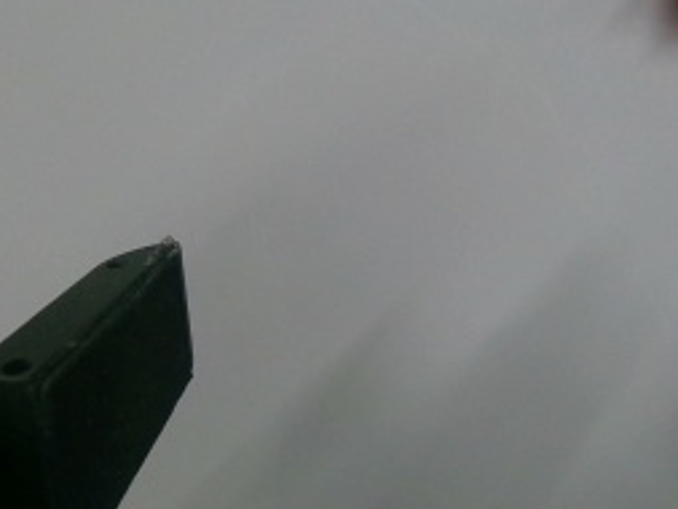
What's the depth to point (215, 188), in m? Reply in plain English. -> The camera sees point (215, 188) at a depth of 0.171 metres.
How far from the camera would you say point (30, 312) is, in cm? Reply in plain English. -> The range from the camera to point (30, 312) is 16.6 centimetres.
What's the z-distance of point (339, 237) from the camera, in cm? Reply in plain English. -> In this image, the depth of point (339, 237) is roughly 15.4 centimetres.
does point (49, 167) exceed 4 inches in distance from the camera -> yes
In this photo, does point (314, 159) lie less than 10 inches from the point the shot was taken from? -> yes
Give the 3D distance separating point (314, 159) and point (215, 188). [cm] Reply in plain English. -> Point (314, 159) and point (215, 188) sit about 3.0 centimetres from each other.
